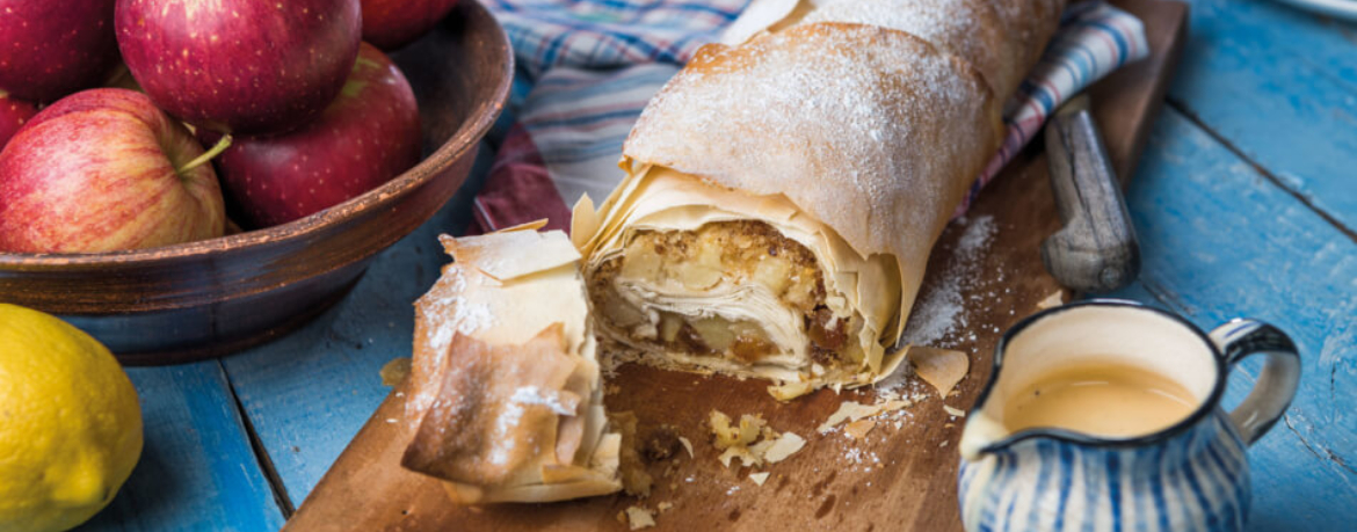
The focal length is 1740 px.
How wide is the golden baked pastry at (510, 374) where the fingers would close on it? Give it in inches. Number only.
2.0
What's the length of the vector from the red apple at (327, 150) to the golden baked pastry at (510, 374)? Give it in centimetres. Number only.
10.8
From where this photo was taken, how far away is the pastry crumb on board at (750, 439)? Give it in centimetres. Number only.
51.4
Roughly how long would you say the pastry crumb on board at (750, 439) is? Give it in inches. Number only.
1.0
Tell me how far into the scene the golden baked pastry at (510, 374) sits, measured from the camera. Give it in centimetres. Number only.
47.6
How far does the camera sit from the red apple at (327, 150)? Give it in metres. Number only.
0.535
